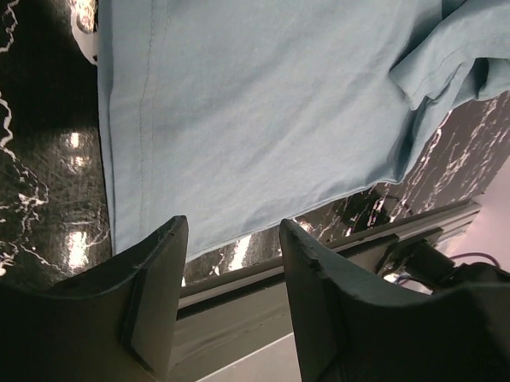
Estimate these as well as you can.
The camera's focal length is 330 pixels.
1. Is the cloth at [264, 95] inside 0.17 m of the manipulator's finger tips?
Yes.
